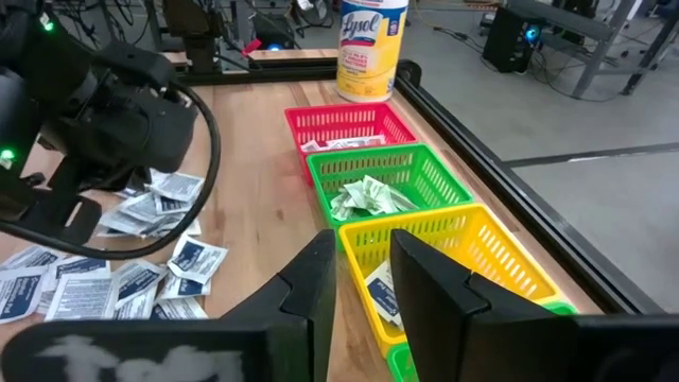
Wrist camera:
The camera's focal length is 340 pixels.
Q: Of the spot at pixel (625, 228) and the spot at pixel (497, 50), which one is farther from the camera? Answer in a sentence.
A: When the spot at pixel (497, 50) and the spot at pixel (625, 228) are compared by camera distance, the farther is the spot at pixel (497, 50).
Q: Please compare the spot at pixel (129, 345) and the spot at pixel (192, 229) and say which is nearer to the camera. Answer in a sentence.
A: Of the spot at pixel (129, 345) and the spot at pixel (192, 229), the camera is closer to the spot at pixel (129, 345).
Q: Figure out the depth difference between the spot at pixel (183, 202) and the closer spot at pixel (101, 273)
[centimeters] A rough figure will do. Answer in a sentence.
A: Behind the spot at pixel (101, 273), at a greater camera distance, sits the spot at pixel (183, 202), by 9 cm.
Q: does the spot at pixel (601, 80) exceed 810 cm in distance from the camera
Answer yes or no.
A: No.
Q: distance from the spot at pixel (183, 202) to the spot at pixel (625, 228)? [centimeters] A rough figure will do. Answer in a sentence.
A: Going straight from the spot at pixel (183, 202) to the spot at pixel (625, 228) covers 212 cm.
Q: What's the length of the vector from the spot at pixel (192, 229) to the spot at pixel (497, 50)? [centimeters] A rough figure will do. Answer in a sentence.
A: The estimated distance from the spot at pixel (497, 50) to the spot at pixel (192, 229) is 365 cm.
